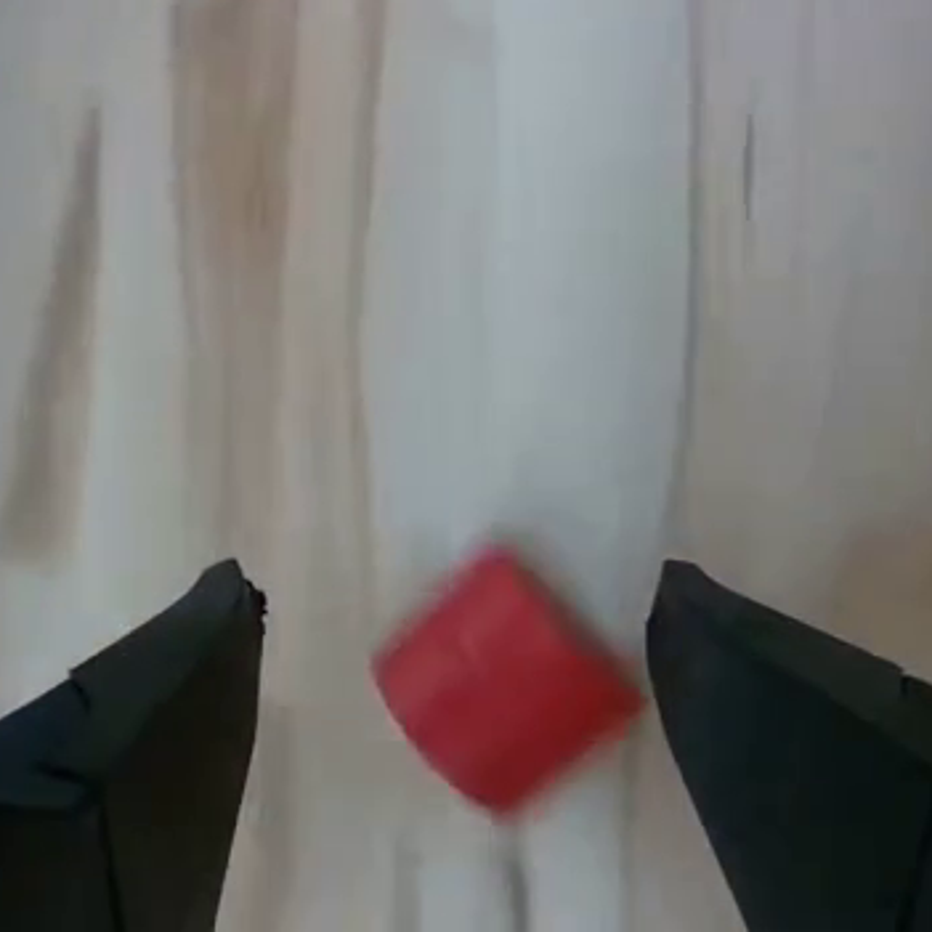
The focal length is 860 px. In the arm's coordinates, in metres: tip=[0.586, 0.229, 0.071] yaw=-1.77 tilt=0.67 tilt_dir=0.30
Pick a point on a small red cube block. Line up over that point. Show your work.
Small red cube block: pixel (503, 681)
Where the gripper would land: (473, 616)
Error right in the picture ≈ 0.004 m
Error up in the picture ≈ -0.008 m
Picture right, in the arm's axes = (cos(yaw), sin(yaw)) = (cos(-1.77), sin(-1.77)) = (-0.198, -0.980)
Picture up, in the arm's axes = (-sin(yaw), cos(yaw)) = (0.980, -0.198)
Move = error right × picture right + error up × picture up = 0.004 × (-0.198, -0.980) + (-0.008) × (0.980, -0.198) = (-0.009, -0.002) m
Goal = tip + move = (0.586, 0.229) + (-0.009, -0.002) = (0.577, 0.227) m
Length of the move = √((-0.009)² + (-0.002)²) = 0.009 m
Lined up before the move (within 0.02 m)? 0.009 < 0.02, so yes
